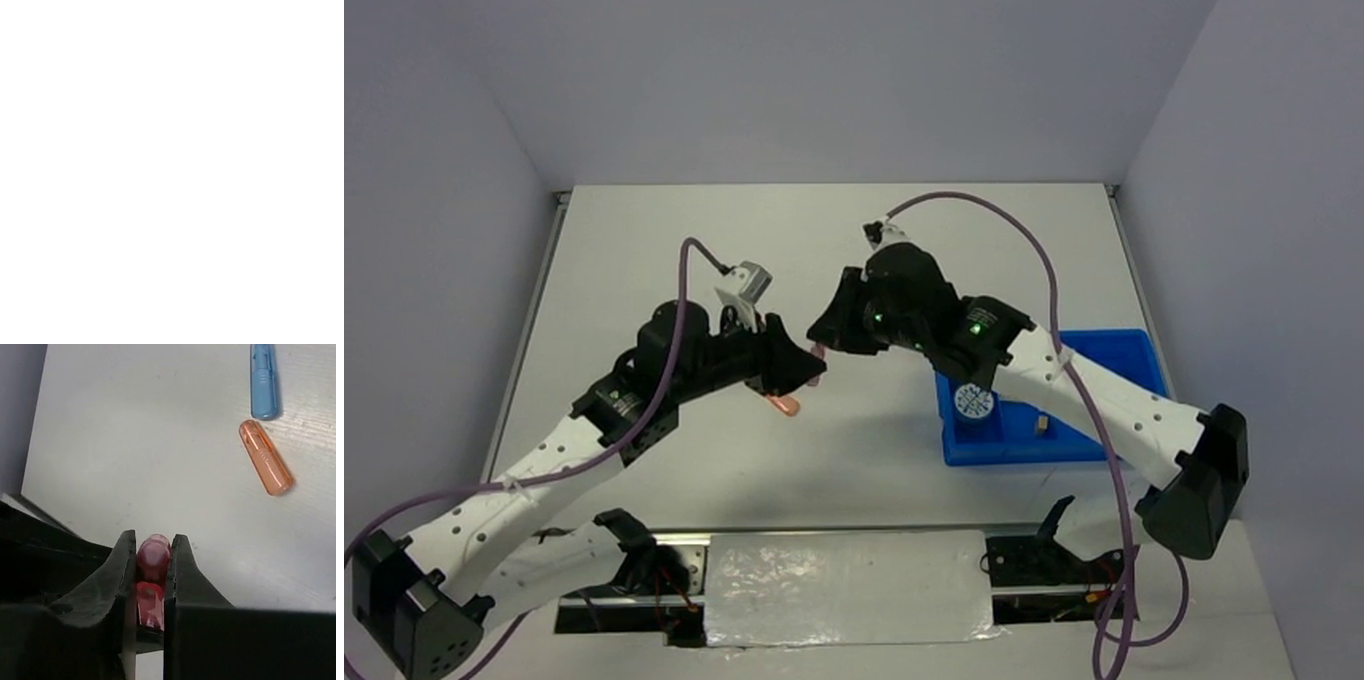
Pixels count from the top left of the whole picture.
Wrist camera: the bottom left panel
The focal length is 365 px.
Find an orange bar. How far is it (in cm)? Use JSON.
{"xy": [266, 457], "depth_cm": 36.6}
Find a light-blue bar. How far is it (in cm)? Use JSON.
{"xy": [263, 378], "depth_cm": 36.5}
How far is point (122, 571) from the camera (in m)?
0.10
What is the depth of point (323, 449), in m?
0.34
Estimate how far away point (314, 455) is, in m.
0.35
